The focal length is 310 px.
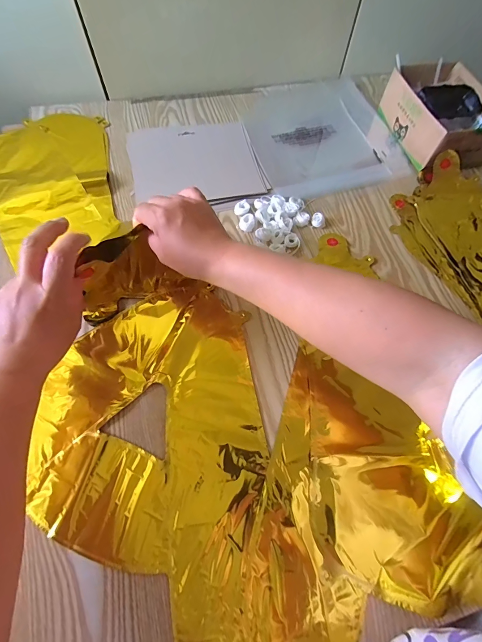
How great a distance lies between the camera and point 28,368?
0.26 metres

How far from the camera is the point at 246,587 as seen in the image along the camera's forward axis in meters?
0.27

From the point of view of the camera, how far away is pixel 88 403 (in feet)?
1.10

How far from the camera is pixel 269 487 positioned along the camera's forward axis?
307mm

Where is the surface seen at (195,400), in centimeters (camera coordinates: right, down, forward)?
(-4.9, 8.7, 33.9)

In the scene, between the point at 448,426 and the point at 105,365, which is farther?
the point at 105,365

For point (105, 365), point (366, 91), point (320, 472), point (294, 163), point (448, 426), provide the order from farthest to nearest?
point (366, 91) > point (294, 163) > point (105, 365) > point (320, 472) > point (448, 426)

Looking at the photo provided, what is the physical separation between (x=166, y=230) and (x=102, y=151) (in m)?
0.32

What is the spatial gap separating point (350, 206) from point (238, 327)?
275mm

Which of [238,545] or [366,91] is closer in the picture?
[238,545]

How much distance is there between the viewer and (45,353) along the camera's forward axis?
0.27 meters

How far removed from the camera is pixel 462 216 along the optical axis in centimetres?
47.6

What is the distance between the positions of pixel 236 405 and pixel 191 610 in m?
0.17

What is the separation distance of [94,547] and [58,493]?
59mm

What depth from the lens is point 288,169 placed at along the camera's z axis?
50.9cm

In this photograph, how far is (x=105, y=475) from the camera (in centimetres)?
30.4

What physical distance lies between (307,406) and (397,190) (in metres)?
0.39

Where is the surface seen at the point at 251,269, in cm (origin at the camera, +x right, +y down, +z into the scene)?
(1.0, -4.7, 28.5)

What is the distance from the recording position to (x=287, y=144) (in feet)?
1.76

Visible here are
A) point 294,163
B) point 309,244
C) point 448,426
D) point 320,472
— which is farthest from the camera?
point 294,163

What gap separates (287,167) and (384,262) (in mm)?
224

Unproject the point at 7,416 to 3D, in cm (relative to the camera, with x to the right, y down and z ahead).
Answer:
(-17.3, 7.1, 23.1)

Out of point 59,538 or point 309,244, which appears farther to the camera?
point 309,244
